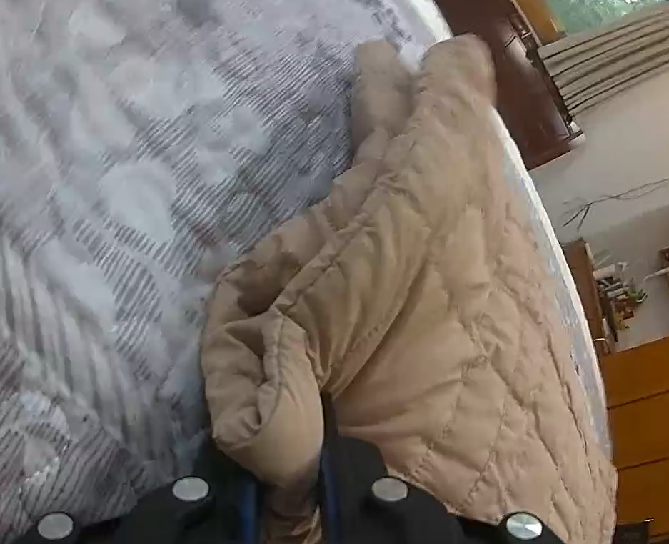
pixel (520, 81) camera depth - 2.437 meters
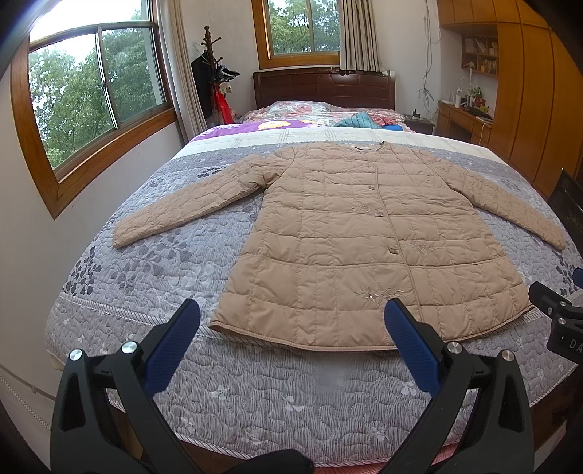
pixel (201, 389) camera depth - 0.205 meters
